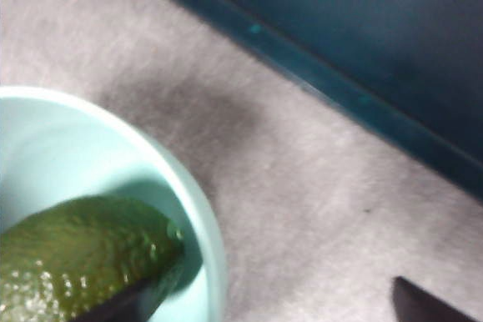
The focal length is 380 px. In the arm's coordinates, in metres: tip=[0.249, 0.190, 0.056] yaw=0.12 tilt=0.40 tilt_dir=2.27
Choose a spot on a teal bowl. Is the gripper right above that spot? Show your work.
Teal bowl: at (207, 234)
Spot straight below the gripper: (290, 267)
Offset right in the image ≈ -0.014 m
Offset up in the image ≈ 0.021 m
Image right, in the arm's axes = (cos(yaw), sin(yaw)) = (cos(0.12), sin(0.12)) = (0.993, 0.120)
Image up, in the arm's axes = (-sin(yaw), cos(yaw)) = (-0.120, 0.993)
Move = offset right × image right + offset up × image up = -0.014 × (0.993, 0.120) + 0.021 × (-0.120, 0.993) = (-0.016, 0.019) m
Target = tip + move = (0.249, 0.190) + (-0.016, 0.019) = (0.233, 0.209) m
Distance to move = √((-0.016)² + 0.019²) = 0.025 m
Lined up (within 0.02 m)? 0.025 ≥ 0.02, so no
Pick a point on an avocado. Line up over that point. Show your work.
Avocado: at (73, 259)
Spot straight below the gripper: (290, 267)
Offset right in the image ≈ -0.053 m
Offset up in the image ≈ 0.012 m
Image right, in the arm's axes = (cos(yaw), sin(yaw)) = (cos(0.12), sin(0.12)) = (0.993, 0.120)
Image up, in the arm's axes = (-sin(yaw), cos(yaw)) = (-0.120, 0.993)
Move = offset right × image right + offset up × image up = -0.053 × (0.993, 0.120) + 0.012 × (-0.120, 0.993) = (-0.054, 0.006) m
Target = tip + move = (0.249, 0.190) + (-0.054, 0.006) = (0.195, 0.196) m
Distance to move = √((-0.054)² + 0.006²) = 0.054 m
Lined up to begin with (within 0.02 m)? 0.054 ≥ 0.02, so no
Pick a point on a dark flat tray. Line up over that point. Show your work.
Dark flat tray: at (398, 50)
Spot straight below the gripper: (290, 267)
Offset right in the image ≈ 0.038 m
Offset up in the image ≈ 0.084 m
Image right, in the arm's axes = (cos(yaw), sin(yaw)) = (cos(0.12), sin(0.12)) = (0.993, 0.120)
Image up, in the arm's axes = (-sin(yaw), cos(yaw)) = (-0.120, 0.993)
Move = offset right × image right + offset up × image up = 0.038 × (0.993, 0.120) + 0.084 × (-0.120, 0.993) = (0.028, 0.088) m
Target = tip + move = (0.249, 0.190) + (0.028, 0.088) = (0.277, 0.278) m
Distance to move = √(0.028² + 0.088²) = 0.092 m
Lined up to begin with (within 0.02 m)? 0.092 ≥ 0.02, so no
